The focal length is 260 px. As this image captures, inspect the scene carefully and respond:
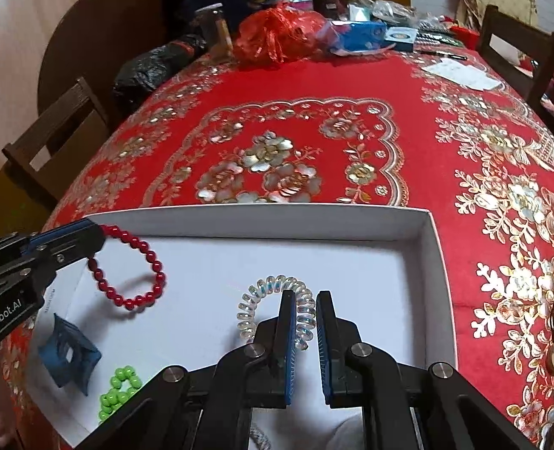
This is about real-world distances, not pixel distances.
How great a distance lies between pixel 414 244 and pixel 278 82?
0.38m

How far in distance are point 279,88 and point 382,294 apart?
1.211ft

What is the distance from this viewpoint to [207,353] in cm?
15.6

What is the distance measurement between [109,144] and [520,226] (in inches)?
25.88

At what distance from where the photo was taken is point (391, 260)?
16.8cm

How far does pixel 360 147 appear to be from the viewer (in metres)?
0.25

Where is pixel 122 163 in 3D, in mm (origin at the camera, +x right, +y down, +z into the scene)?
(-254, -101, 367)

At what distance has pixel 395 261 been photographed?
16.6 centimetres

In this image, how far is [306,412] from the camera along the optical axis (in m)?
0.12

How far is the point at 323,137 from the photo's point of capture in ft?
0.91

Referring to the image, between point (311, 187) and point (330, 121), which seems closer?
point (311, 187)

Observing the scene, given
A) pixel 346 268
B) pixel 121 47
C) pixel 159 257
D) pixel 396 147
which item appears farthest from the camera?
pixel 121 47

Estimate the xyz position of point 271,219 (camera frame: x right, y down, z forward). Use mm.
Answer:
(-4, -4, 188)

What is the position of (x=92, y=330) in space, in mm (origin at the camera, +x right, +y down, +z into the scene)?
(-174, 95, 184)

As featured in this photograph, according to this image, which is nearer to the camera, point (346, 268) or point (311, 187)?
point (346, 268)

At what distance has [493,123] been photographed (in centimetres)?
24.4

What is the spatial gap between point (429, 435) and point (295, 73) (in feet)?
1.69

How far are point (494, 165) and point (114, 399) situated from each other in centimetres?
40.1

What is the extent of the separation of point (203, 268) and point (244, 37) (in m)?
0.56

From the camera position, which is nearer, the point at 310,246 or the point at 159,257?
the point at 310,246

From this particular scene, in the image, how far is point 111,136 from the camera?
477 mm

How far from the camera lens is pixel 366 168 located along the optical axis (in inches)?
9.14

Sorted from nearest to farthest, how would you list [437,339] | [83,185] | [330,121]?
[437,339] → [330,121] → [83,185]
